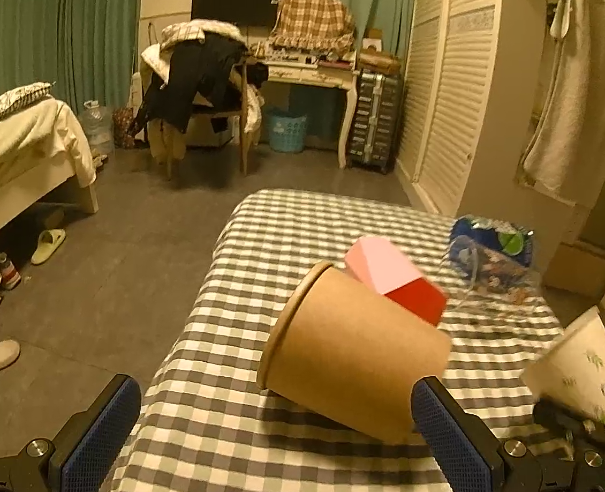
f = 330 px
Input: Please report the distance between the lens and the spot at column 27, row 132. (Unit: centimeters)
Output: 80.6 centimeters
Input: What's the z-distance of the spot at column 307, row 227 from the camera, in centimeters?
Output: 39.7 centimeters
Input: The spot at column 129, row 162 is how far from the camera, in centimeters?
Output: 207.6 centimeters
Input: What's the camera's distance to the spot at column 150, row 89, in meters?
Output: 1.489 meters
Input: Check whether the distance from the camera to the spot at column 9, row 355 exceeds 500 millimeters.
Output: yes
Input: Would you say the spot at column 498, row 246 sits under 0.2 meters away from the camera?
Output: no
